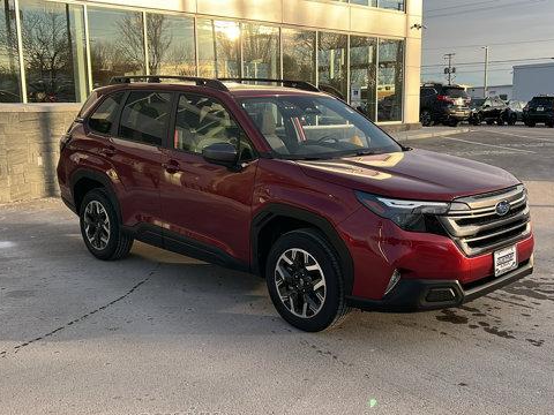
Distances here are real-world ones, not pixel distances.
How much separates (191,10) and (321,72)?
5.42 metres

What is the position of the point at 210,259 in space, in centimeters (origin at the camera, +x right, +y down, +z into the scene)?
(-54, 42, 491)

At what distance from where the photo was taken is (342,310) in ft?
13.2

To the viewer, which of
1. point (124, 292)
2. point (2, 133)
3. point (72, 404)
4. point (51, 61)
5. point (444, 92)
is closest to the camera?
point (72, 404)

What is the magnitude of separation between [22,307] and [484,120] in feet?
104

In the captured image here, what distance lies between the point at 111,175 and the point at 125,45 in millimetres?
8904

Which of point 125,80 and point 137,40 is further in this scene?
point 137,40

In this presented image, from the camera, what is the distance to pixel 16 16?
39.8 feet

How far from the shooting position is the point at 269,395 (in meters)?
3.41

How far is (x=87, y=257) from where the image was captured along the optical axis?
645cm

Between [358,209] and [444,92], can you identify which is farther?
[444,92]

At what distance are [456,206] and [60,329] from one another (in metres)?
2.93

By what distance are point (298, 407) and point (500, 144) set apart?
17.1 m

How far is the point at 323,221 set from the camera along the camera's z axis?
3.94 metres

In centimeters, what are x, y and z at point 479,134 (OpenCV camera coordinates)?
(784, -284, 2297)

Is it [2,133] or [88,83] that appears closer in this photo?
[2,133]

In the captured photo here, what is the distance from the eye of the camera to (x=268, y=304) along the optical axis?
4866mm

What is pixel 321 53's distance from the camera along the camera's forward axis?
61.4 feet

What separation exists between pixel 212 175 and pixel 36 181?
20.5ft

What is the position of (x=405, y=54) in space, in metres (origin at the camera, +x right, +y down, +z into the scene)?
(4.62, -5.49, 21.43)

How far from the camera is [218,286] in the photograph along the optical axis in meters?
5.38

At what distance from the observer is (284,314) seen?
4.39 m

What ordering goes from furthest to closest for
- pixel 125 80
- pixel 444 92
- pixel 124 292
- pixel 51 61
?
pixel 444 92, pixel 51 61, pixel 125 80, pixel 124 292
